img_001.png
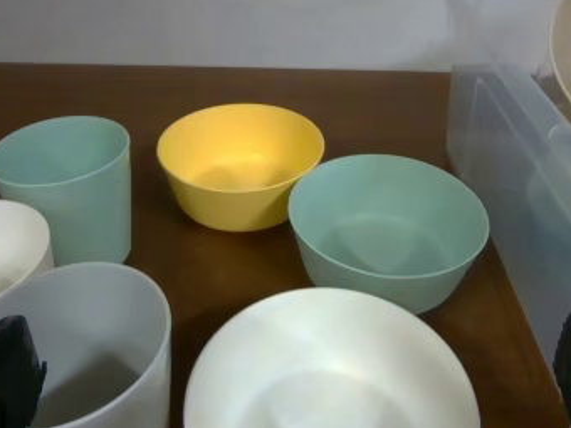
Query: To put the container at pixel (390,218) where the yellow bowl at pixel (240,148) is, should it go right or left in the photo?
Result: Left
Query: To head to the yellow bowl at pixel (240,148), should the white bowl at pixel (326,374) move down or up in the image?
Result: Up
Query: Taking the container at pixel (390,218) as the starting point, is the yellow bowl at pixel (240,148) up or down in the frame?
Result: Up
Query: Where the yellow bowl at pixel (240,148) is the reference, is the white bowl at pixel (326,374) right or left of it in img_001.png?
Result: Right
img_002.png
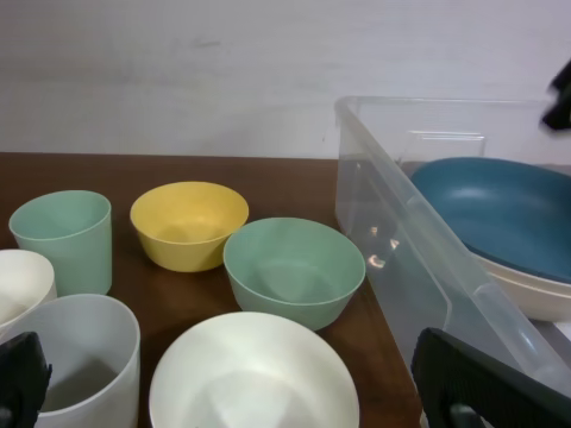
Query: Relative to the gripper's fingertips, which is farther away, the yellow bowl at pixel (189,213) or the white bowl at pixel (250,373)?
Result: The yellow bowl
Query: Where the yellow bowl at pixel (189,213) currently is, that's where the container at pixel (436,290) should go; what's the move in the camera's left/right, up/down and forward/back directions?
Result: 17.3cm to the left, 4.7cm up, 21.6cm forward
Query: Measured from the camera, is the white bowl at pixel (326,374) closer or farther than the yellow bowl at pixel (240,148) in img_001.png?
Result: Closer
